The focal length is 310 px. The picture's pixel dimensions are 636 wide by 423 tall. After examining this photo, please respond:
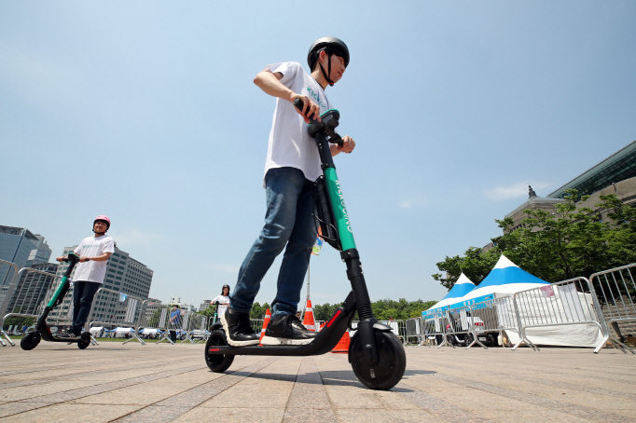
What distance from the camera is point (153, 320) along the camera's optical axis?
11695 mm

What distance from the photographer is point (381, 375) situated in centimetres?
142

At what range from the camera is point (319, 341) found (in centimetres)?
168

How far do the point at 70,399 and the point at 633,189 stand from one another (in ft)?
158

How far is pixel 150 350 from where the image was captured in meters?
5.54

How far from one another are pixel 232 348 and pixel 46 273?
25.2ft

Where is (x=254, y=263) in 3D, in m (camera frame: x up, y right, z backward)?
(-0.35, -0.43, -2.12)

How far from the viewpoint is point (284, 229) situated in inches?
82.7

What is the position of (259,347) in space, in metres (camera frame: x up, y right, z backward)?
(-0.82, -0.35, -1.89)

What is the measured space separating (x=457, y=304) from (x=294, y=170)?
653 inches

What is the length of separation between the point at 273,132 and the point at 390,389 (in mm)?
1855

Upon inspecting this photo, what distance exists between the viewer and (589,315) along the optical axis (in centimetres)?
651

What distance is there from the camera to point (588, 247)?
19.0 metres

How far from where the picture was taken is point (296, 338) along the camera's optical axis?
1833 mm

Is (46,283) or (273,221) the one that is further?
(46,283)

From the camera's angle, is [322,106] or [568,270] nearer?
[322,106]

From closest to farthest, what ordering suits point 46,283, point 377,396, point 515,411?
point 515,411, point 377,396, point 46,283

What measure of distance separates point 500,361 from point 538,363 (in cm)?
53

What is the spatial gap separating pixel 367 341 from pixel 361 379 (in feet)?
0.60

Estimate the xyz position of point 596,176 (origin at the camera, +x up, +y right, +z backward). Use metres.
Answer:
(5.64, 44.92, -50.56)

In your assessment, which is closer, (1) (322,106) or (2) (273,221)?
(2) (273,221)

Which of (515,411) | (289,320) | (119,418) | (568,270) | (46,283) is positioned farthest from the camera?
(568,270)

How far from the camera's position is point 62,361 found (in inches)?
104
